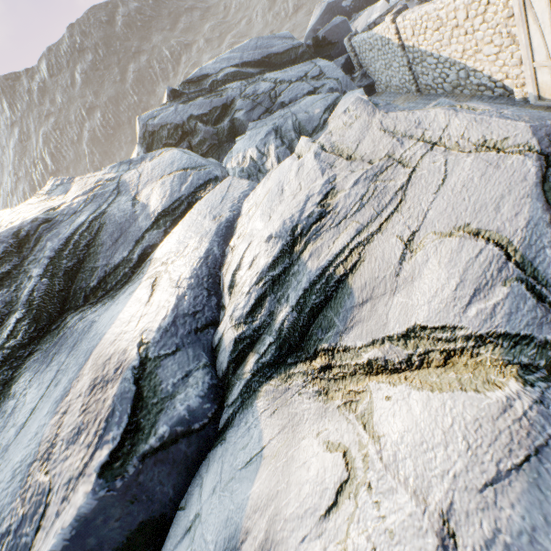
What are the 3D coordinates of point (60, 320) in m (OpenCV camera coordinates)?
(-5.58, 1.17, 7.52)

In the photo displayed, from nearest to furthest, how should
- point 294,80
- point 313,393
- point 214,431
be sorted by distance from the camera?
point 313,393 → point 214,431 → point 294,80

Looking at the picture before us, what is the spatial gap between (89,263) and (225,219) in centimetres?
513

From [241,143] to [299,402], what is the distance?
11824mm

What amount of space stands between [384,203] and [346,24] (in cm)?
2181

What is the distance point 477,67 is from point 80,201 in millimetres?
13959

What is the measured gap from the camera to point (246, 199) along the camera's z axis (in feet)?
21.7

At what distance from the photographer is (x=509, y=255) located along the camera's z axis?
227 centimetres

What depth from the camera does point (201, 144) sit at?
53.7 ft

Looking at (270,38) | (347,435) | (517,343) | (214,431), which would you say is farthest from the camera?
(270,38)

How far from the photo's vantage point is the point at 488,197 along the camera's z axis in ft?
8.52

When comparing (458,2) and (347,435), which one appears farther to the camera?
(458,2)

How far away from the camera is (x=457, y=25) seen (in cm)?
909

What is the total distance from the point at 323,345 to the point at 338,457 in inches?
45.7

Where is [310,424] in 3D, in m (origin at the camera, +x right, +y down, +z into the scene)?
(0.35, 1.48, 2.89)

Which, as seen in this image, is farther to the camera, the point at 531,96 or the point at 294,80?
the point at 294,80

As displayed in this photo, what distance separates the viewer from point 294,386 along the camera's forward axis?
3.33m

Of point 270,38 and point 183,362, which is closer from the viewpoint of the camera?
point 183,362

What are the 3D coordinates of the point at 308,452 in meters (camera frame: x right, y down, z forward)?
(0.30, 1.64, 2.67)

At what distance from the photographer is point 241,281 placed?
15.0 feet

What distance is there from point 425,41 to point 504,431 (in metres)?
13.7

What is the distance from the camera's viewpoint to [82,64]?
7691cm

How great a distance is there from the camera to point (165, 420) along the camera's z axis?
356 centimetres
